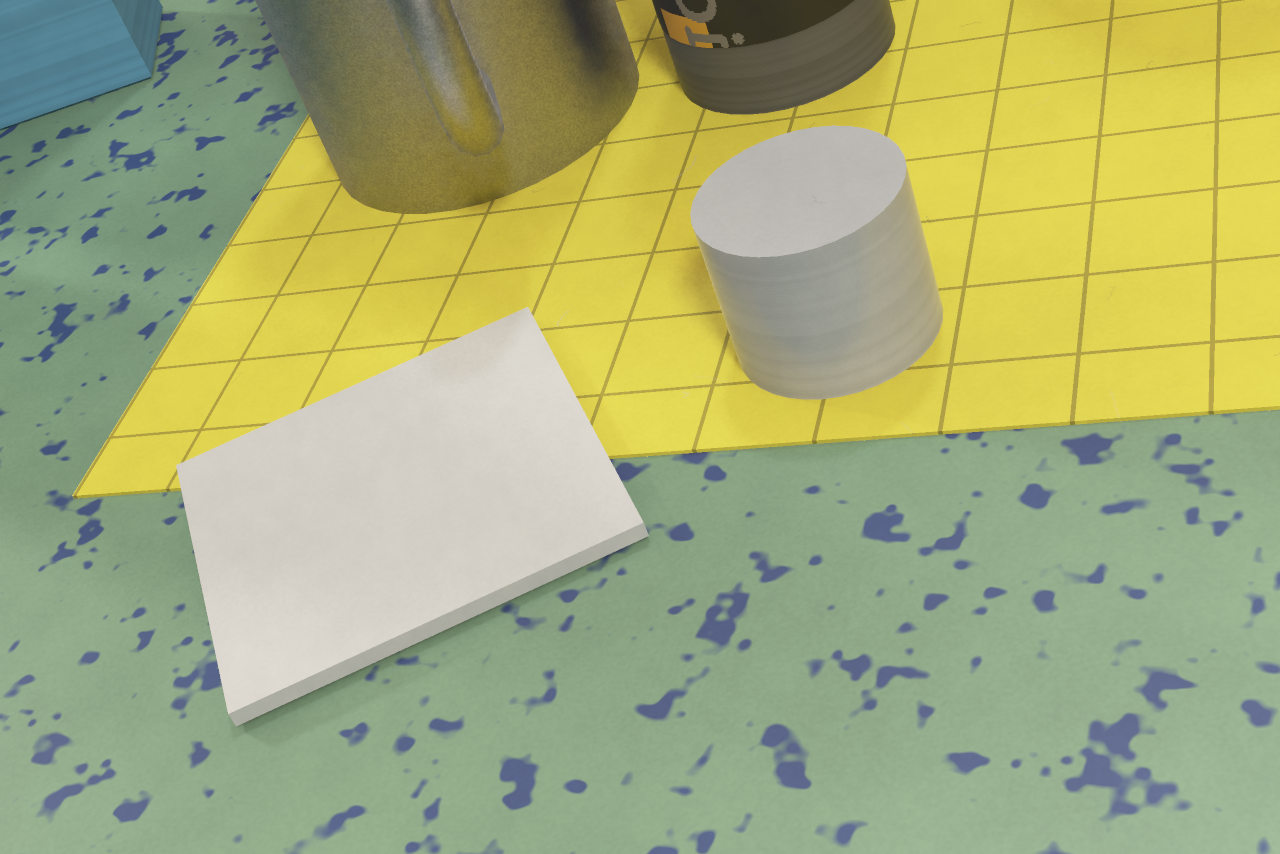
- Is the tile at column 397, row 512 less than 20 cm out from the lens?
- no
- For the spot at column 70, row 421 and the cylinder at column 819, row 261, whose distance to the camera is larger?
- The farther one is the spot at column 70, row 421.
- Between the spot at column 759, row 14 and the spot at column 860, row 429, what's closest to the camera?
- The nearer one is the spot at column 860, row 429.
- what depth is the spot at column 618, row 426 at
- About 31.5 cm from the camera.
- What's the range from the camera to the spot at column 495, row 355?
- That's 33.5 cm.
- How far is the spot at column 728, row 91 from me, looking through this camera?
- Looks like 37.5 cm.
